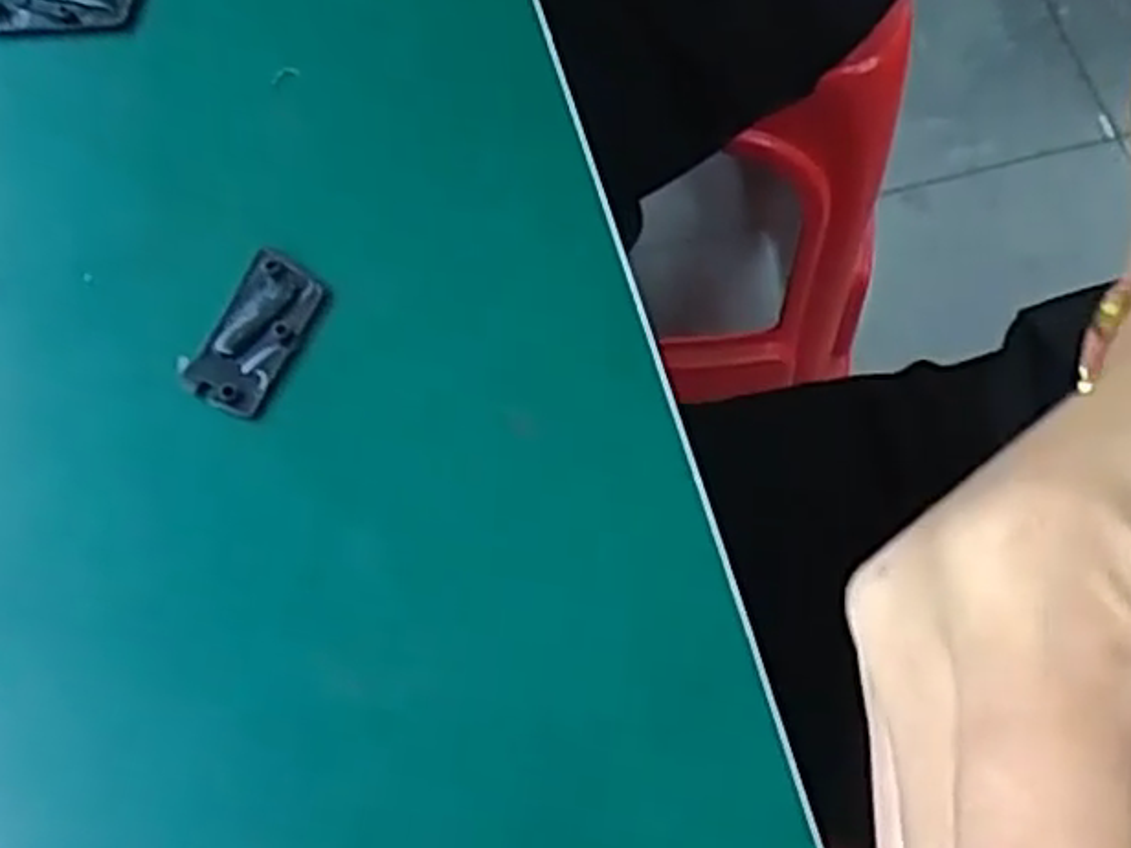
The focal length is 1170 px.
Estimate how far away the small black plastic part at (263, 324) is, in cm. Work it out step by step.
Edges: (301, 266), (209, 405)
True size ≈ 3.3 cm
Size in the image = √((301 - 209)² + (405 - 266)²) = 167 px
Depth = focal length × true size / size in the image = 1170 × 3.3 / 167 = 23.1 cm
